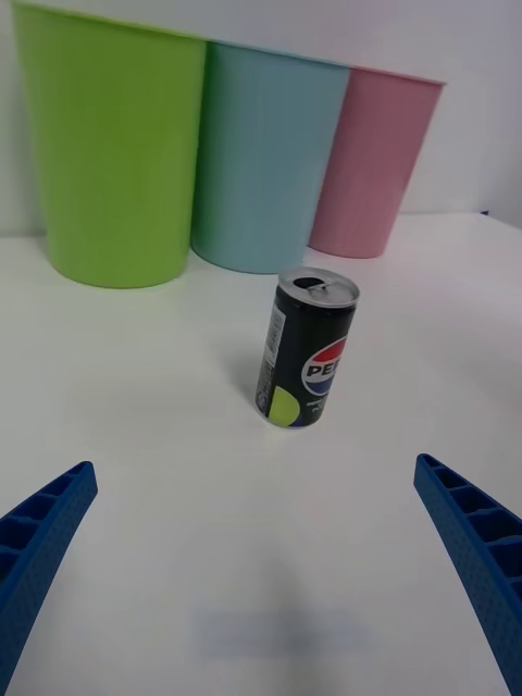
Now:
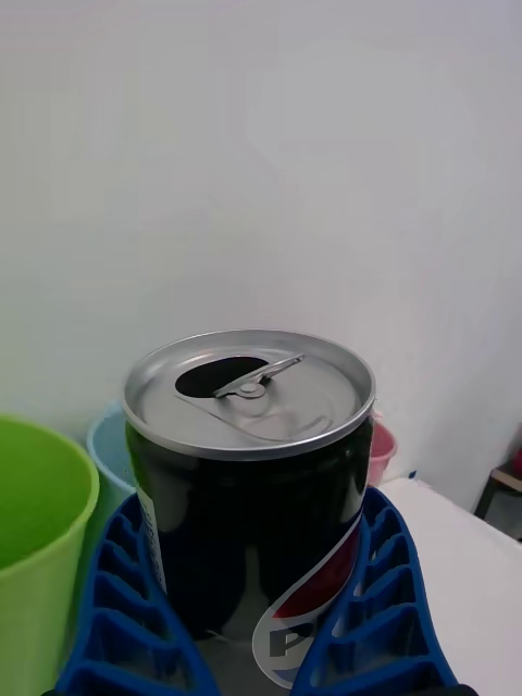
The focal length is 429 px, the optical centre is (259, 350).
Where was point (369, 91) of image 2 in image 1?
out of view
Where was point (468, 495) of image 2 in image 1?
out of view
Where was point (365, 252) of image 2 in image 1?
out of view
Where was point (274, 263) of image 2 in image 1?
out of view
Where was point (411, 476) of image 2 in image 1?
[483, 213]
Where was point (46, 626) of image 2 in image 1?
[188, 111]
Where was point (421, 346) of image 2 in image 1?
[505, 43]
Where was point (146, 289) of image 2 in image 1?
out of view
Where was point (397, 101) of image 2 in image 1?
out of view
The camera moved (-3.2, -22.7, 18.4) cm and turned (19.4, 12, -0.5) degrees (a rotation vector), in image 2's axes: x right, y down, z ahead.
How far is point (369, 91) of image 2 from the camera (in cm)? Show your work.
In image 1: out of view, so can't triangulate
Depth ~ 45.9 cm
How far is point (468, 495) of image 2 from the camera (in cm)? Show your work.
In image 1: out of view, so can't triangulate
Depth ~ 121.7 cm
